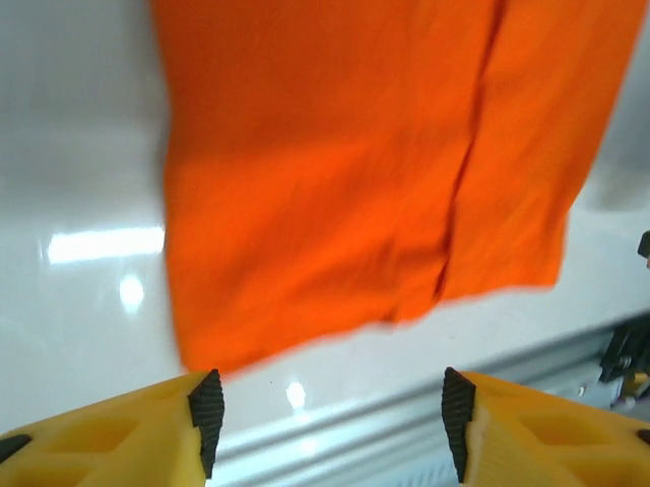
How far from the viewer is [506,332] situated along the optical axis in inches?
11.06

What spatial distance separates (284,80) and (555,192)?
180mm

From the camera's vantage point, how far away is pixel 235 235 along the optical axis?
6.03 inches

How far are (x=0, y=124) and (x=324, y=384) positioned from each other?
0.18 metres

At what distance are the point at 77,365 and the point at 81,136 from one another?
0.09 metres

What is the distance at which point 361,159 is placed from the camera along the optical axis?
164mm

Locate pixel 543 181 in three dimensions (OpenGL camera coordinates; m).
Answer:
(0.124, 0.035, -0.225)

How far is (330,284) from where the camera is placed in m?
0.18

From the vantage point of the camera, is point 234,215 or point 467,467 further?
point 234,215

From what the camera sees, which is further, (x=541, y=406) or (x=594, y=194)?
(x=594, y=194)

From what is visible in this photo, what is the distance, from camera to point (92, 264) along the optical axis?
0.14 meters

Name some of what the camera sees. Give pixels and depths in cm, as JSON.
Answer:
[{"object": "hem", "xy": [305, 338], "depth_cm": 19.2}]

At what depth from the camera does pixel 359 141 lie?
0.16 m

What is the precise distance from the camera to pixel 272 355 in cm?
18.8

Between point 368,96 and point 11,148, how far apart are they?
0.386ft

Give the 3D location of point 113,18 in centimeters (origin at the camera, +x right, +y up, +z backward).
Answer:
(-6.0, 6.4, -11.2)

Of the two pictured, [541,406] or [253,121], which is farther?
[253,121]

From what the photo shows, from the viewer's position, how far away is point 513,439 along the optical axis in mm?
61
